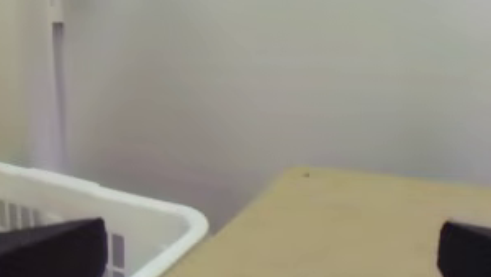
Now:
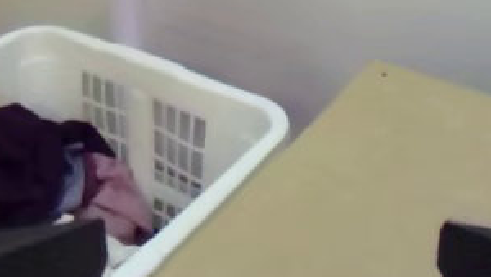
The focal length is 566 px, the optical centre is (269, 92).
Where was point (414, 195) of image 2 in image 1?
[359, 260]
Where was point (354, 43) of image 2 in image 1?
[276, 157]
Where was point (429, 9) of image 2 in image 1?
[348, 109]
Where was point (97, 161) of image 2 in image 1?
out of view
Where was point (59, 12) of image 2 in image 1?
out of view
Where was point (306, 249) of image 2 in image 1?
out of view
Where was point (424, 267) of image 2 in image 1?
out of view
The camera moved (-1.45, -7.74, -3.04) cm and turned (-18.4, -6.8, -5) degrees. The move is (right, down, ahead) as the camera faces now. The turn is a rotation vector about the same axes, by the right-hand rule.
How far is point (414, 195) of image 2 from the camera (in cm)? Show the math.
In image 1: (359, 260)
Lens distortion: too large to triangulate
Estimated depth: about 43.7 cm
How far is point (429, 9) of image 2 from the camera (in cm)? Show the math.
In image 1: (348, 109)
Lens distortion: too large to triangulate
Estimated depth: about 65.4 cm
